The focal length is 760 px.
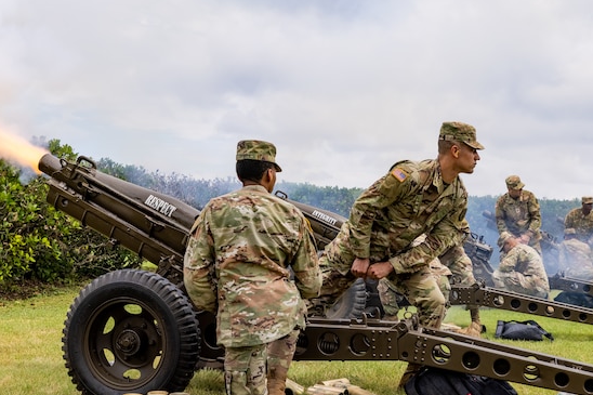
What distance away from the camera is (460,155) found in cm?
586

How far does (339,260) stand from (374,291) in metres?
4.03

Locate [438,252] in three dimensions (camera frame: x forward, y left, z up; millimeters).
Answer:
(6136, -1157, -449)

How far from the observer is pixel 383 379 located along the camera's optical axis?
6169 millimetres

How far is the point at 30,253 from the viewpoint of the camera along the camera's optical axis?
1159cm

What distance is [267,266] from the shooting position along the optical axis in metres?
4.63

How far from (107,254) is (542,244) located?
920 cm

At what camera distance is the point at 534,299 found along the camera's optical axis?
9.00 meters

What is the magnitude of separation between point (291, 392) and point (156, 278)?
132 cm

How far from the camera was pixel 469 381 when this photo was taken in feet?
16.7

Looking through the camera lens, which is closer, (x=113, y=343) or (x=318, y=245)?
(x=113, y=343)

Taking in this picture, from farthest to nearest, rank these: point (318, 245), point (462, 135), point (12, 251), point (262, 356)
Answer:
point (12, 251) > point (318, 245) > point (462, 135) > point (262, 356)

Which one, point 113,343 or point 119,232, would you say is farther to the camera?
point 119,232

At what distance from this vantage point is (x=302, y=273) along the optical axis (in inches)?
192

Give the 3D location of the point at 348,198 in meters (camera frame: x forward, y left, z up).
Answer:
(20.04, -1.39, -0.03)

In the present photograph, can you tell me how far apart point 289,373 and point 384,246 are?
133 cm

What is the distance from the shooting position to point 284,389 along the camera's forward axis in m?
4.88

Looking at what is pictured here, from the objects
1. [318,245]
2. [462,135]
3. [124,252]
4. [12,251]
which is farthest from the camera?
[124,252]

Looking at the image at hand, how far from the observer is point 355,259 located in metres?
6.27

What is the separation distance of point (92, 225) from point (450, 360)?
320 centimetres

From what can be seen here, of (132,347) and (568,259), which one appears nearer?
(132,347)

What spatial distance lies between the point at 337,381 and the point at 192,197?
10675 millimetres

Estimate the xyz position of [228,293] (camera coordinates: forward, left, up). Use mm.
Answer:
(4597, 411, -586)
